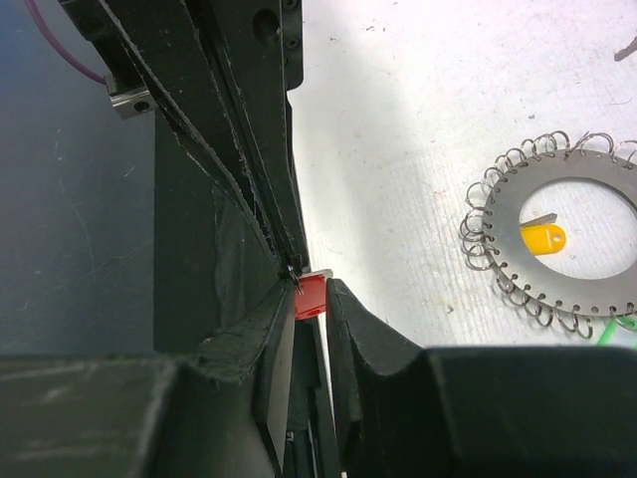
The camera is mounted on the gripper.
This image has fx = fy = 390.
<question>In the OpenGL convention, where the camera looks down the negative z axis, which object has the more negative z value, the small red key tag at <311, 297> or the rounded yellow key tag at <543, 239>?</question>
<answer>the rounded yellow key tag</answer>
<question>If the rounded yellow key tag at <543, 239> were pushed sideways until it fit snugly against the small red key tag at <311, 297>, which way would it travel in the photo, right or left?</question>
<answer>left</answer>
<question>If someone behind the camera can't find the small red key tag at <311, 297>, should I say check to the right or left of the rounded yellow key tag at <543, 239>?</question>
<answer>left</answer>
